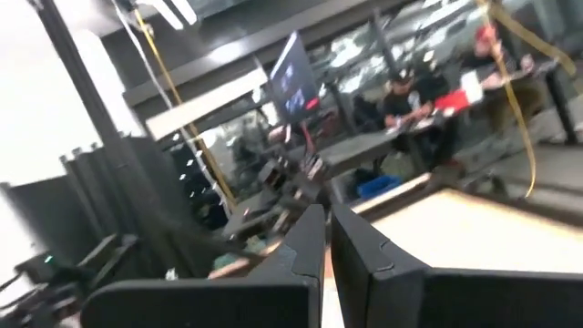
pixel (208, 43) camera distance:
340.5 cm
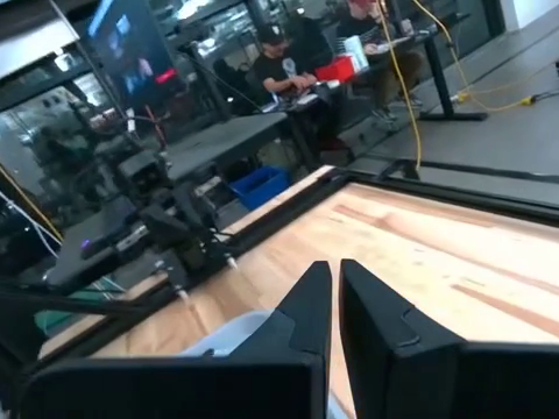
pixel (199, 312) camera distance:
64.2 cm
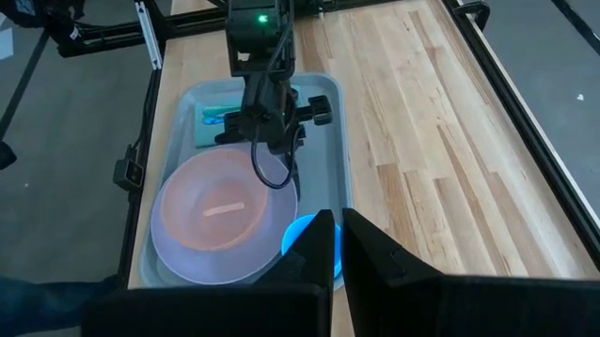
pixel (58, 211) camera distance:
162.0 cm
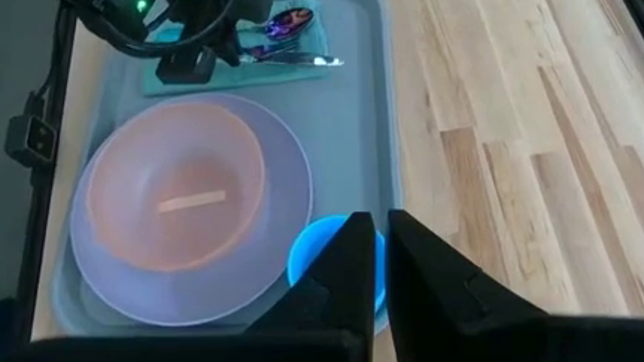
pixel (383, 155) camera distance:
52.7 cm
